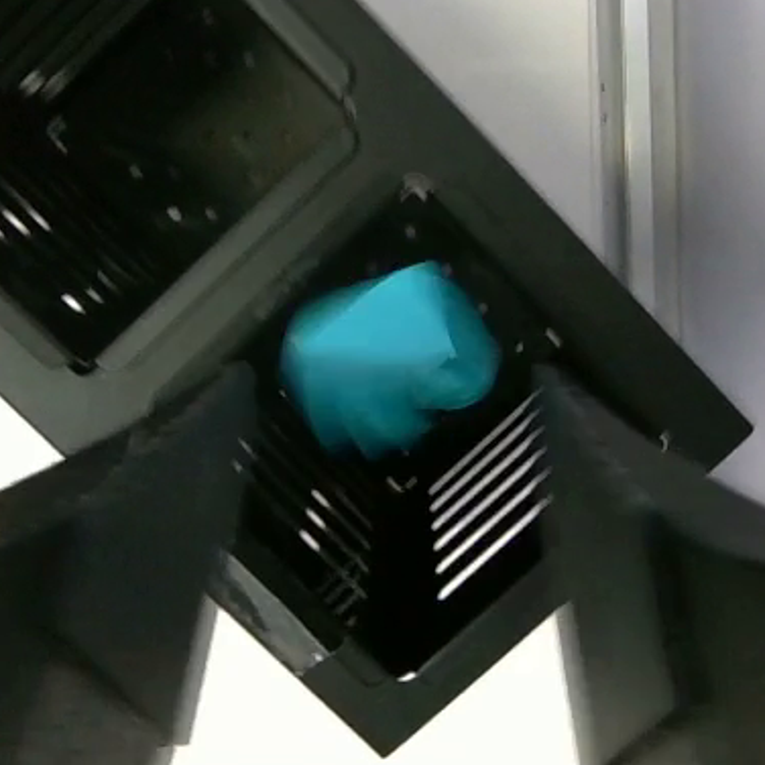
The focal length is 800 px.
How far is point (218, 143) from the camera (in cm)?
25.8
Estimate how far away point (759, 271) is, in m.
0.265
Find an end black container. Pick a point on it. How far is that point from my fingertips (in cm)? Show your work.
Where the fingertips would meet: pixel (388, 382), depth ≈ 14.9 cm
End black container: pixel (119, 125), depth ≈ 25.8 cm
Forward = object depth - fingertip depth = 25.8 - 14.9 = 10.9 cm
Right of the fingertips ≈ -9.1 cm
Down from the fingertips ≈ -7.0 cm
Total distance = sqrt(forward^2 + right^2 + down^2) = sqrt(10.9^2 + (-9.1)^2 + (-7.0)^2) = 15.8 cm
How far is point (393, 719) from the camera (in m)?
0.168
